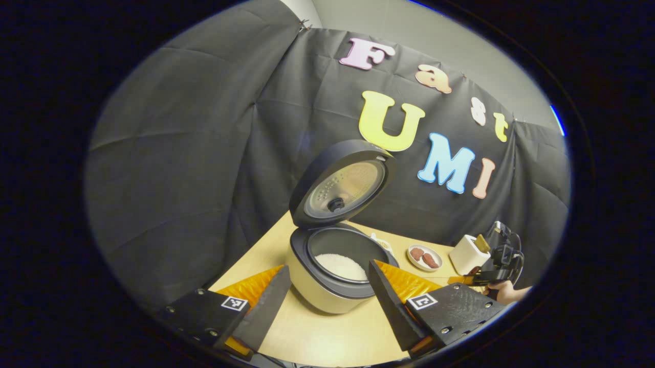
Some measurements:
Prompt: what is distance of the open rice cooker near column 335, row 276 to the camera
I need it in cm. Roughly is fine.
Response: 27

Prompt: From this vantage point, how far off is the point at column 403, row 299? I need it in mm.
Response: 69

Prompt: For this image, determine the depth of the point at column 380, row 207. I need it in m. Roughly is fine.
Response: 0.87

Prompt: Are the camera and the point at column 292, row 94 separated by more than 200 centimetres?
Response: no

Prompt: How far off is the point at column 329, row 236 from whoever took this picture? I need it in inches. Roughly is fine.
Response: 17

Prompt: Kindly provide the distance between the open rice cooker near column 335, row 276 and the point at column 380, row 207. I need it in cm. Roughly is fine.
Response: 67

